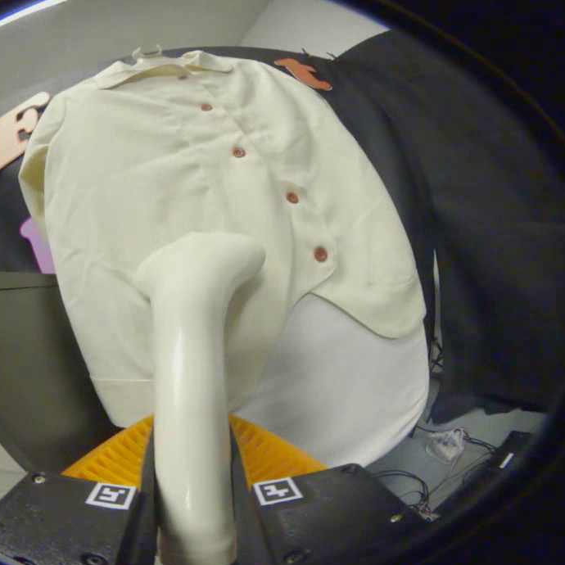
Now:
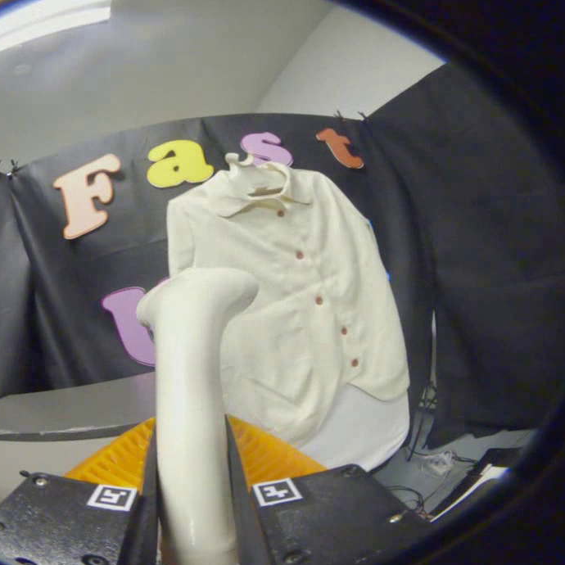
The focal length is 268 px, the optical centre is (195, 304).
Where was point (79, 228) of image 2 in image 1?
[2, 161]
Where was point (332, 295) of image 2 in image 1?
[265, 151]
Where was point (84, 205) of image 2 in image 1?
[10, 140]
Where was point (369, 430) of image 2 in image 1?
[366, 388]
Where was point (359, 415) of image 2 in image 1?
[342, 356]
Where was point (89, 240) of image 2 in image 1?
[10, 170]
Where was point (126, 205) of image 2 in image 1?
hidden
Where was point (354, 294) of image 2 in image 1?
[305, 155]
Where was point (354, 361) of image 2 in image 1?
[320, 252]
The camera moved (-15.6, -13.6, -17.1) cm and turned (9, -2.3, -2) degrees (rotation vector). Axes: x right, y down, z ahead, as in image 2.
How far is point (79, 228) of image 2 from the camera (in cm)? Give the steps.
Match in image 1: (2, 161)
Lens distortion: too large to triangulate
Estimated depth ≈ 80.6 cm
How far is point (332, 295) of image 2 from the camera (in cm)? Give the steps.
Match in image 1: (265, 151)
Lens distortion: too large to triangulate
Estimated depth ≈ 44.8 cm
